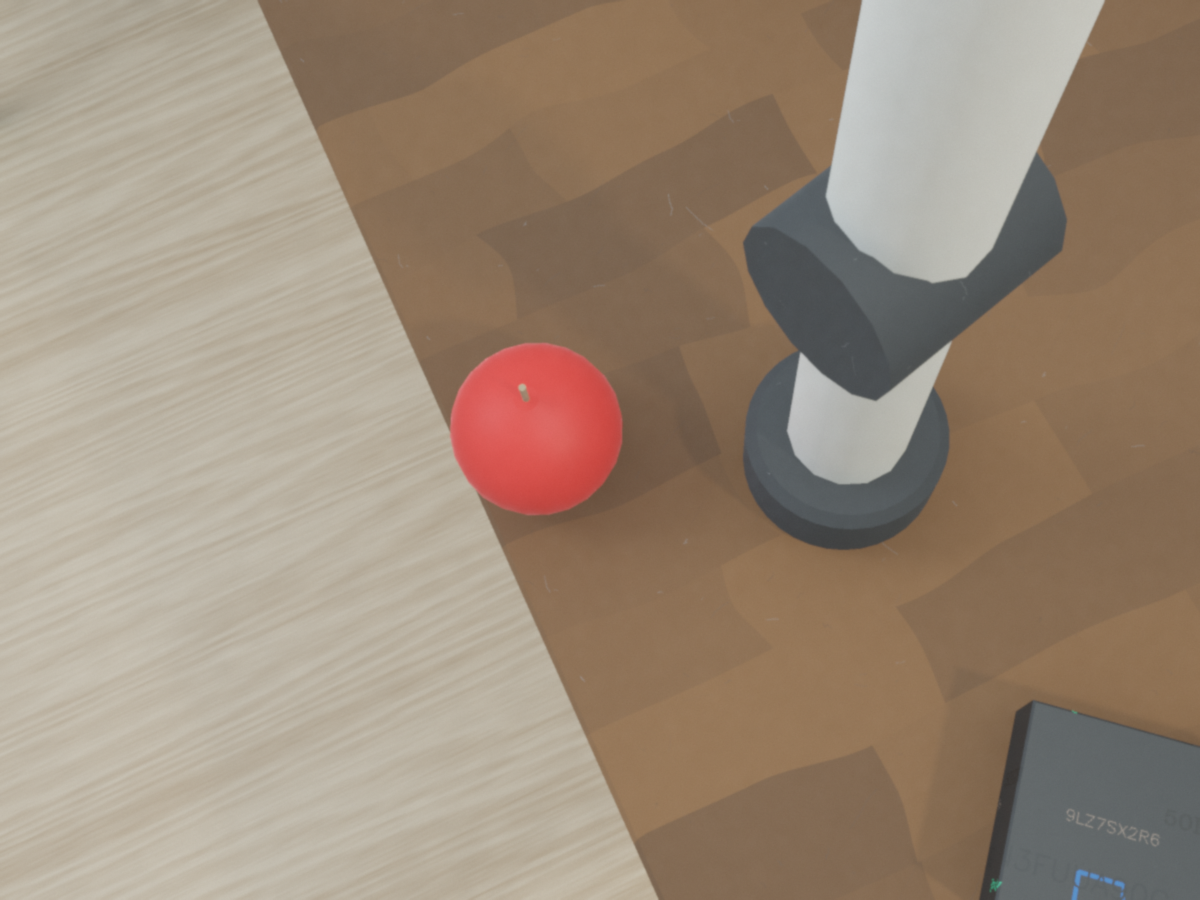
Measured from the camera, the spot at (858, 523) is 443 mm away.
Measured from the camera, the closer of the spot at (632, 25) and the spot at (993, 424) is the spot at (993, 424).
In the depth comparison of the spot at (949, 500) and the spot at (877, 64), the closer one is the spot at (877, 64).
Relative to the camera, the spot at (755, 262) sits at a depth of 335 mm.
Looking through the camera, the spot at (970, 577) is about 466 mm away.
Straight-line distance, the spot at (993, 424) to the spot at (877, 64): 269 mm.
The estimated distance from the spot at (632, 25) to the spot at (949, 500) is 253 mm.
